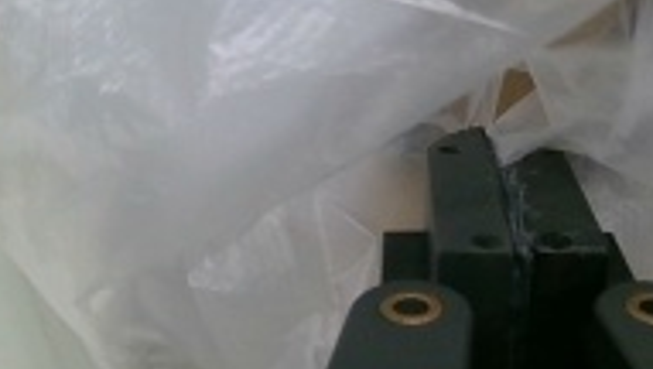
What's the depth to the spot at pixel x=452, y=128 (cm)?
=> 11.5
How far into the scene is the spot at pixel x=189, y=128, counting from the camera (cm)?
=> 11.2
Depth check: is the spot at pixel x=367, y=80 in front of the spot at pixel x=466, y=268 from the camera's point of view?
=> No
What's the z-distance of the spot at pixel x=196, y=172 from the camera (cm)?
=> 11.3
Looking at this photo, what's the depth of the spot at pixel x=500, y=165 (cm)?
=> 10.0
